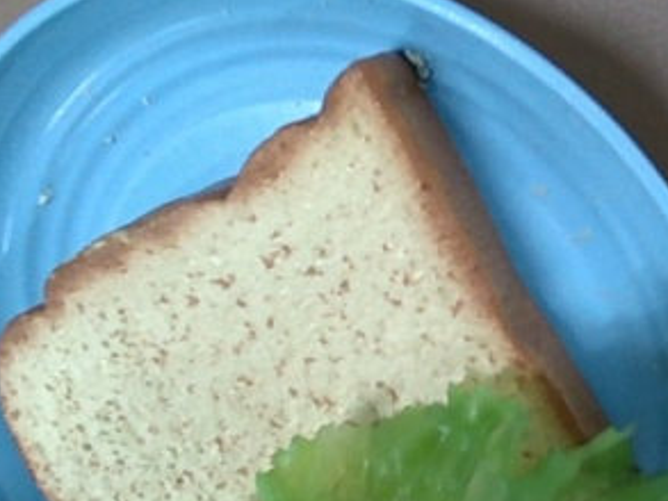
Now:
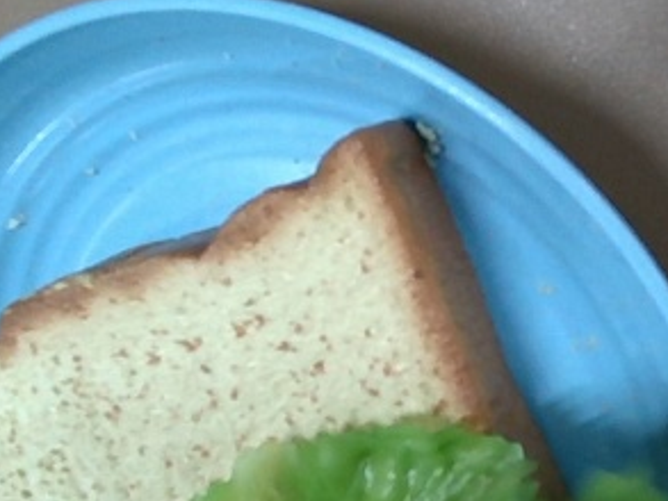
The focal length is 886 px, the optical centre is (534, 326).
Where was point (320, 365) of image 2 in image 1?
[345, 284]
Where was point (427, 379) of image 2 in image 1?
[443, 283]
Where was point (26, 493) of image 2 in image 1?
[86, 445]
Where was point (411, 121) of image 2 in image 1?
[401, 51]
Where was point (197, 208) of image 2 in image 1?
[212, 161]
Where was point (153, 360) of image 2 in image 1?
[192, 302]
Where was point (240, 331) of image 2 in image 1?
[269, 263]
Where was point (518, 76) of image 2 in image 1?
out of view
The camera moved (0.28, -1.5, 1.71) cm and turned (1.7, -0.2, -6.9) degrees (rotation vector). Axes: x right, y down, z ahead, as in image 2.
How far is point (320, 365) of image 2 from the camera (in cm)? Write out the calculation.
In image 1: (345, 284)
Lens distortion: small
Without the rotation = (345, 284) rotated by (-1.7, 0.2, 6.9) degrees = (353, 288)
Shift in y = 288 - 365 = -77 px
Pixels from centre = 288 - 326 = -38 px
Depth = (focal length * move down - pixels from centre * move ahead) / shift = (886 * (-1.5) - (-38) * 1.71) / (-77) = (-1329 - (-64.98)) / (-77) = -1264.02 / (-77) = 16.4 cm
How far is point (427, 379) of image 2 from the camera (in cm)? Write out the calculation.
In image 1: (443, 283)
Lens distortion: small
Without the rotation = (443, 283) rotated by (-1.7, 0.2, 6.9) degrees = (450, 299)
Shift in y = 299 - 379 = -80 px
Pixels from centre = 299 - 326 = -27 px
Depth = (focal length * move down - pixels from centre * move ahead) / shift = (886 * (-1.5) - (-27) * 1.71) / (-80) = (-1329 - (-46.17)) / (-80) = -1282.83 / (-80) = 16.0 cm
